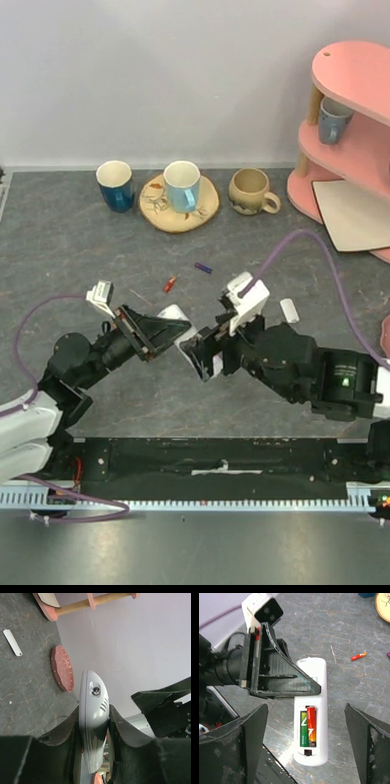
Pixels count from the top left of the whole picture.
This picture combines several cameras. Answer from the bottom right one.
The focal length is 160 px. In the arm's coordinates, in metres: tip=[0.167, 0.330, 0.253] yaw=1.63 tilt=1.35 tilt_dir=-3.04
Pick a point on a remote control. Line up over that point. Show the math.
Remote control: at (322, 712)
Where the gripper would land: (314, 720)
Gap right in the image ≈ 0.011 m
Gap up in the image ≈ 0.011 m
Image right, in the arm's axes = (cos(yaw), sin(yaw)) = (cos(1.63), sin(1.63)) = (-0.059, 0.998)
Image up, in the arm's axes = (-sin(yaw), cos(yaw)) = (-0.998, -0.059)
Move = gap right × image right + gap up × image up = 0.011 × (-0.059, 0.998) + 0.011 × (-0.998, -0.059) = (-0.012, 0.010) m
Goal = tip + move = (0.167, 0.330) + (-0.012, 0.010) = (0.155, 0.340) m
Distance to move = √((-0.012)² + 0.010²) = 0.016 m
Lined up already (within 0.02 m)? 0.016 < 0.02, so yes
